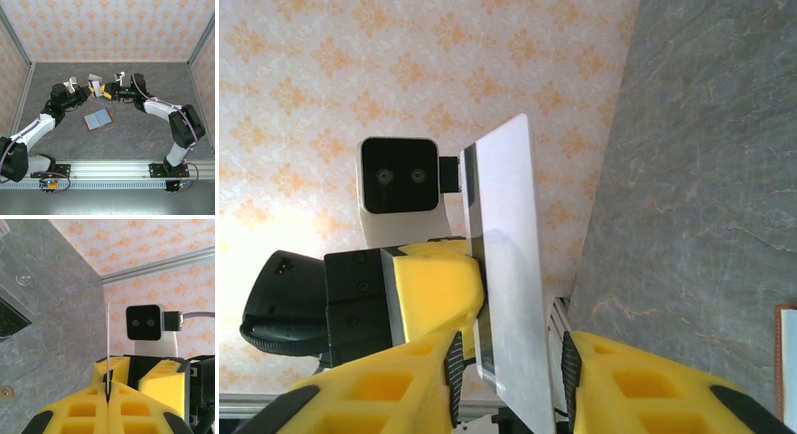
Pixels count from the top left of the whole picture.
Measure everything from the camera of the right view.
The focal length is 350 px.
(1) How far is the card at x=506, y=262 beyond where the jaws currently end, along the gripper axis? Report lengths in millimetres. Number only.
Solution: 21
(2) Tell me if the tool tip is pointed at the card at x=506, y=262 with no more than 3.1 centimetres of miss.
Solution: yes
